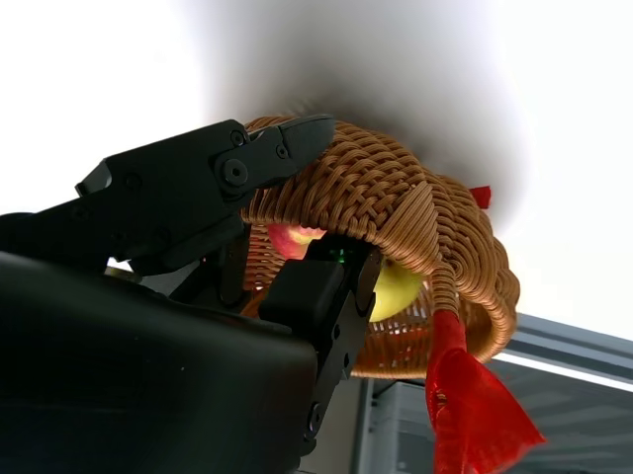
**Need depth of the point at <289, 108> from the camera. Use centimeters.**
21.6

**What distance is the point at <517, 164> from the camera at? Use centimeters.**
21.9

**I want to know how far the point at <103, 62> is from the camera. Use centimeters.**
21.2

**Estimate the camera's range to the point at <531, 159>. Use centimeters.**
21.5

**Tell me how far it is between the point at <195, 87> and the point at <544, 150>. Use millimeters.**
193

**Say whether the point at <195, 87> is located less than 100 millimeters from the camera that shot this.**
No

